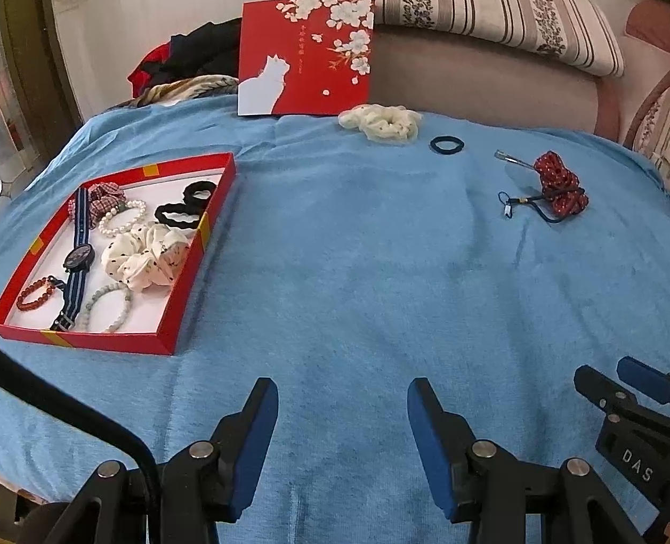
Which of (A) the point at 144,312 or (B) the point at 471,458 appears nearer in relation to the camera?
(B) the point at 471,458

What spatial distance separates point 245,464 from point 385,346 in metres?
0.165

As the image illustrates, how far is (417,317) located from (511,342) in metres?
0.080

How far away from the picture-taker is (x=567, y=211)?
33.0 centimetres

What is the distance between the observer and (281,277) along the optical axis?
0.902 ft

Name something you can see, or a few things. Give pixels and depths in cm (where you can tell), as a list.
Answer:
- tray [170, 342]: 22.0 cm
- pale grey-green bead bracelet [106, 310]
- orange-red bead bracelet [34, 294]
- plain light-blue cloth [357, 275]: 27.5 cm
- lid [306, 56]: 48.1 cm
- white pearl bracelet [122, 216]

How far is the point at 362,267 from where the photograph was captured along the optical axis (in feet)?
0.925

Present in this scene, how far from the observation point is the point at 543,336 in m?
0.227

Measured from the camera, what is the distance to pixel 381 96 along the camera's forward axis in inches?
23.23

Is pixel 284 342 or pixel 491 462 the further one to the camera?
pixel 284 342

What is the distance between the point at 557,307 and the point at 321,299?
0.702 feet

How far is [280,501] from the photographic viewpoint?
0.507 feet

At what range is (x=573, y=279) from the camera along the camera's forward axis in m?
0.270

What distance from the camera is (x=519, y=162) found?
42.9 centimetres

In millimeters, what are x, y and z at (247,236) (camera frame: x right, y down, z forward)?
(-86, -36, 314)

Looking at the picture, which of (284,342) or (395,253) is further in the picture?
(395,253)

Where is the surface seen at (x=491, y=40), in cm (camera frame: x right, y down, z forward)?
(29.8, -46.5, 46.8)

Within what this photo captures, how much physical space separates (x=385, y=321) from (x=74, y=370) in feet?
0.881
